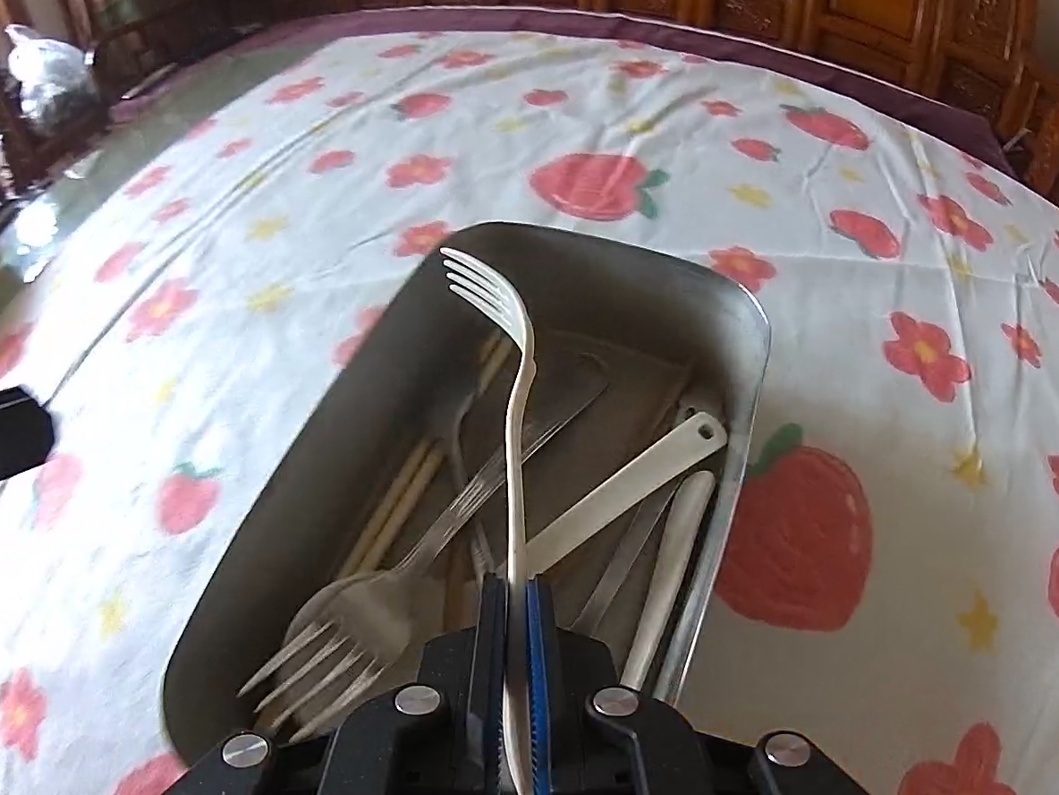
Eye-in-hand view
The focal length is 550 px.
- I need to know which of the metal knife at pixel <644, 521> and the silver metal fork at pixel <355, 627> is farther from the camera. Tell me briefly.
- The more distant is the metal knife.
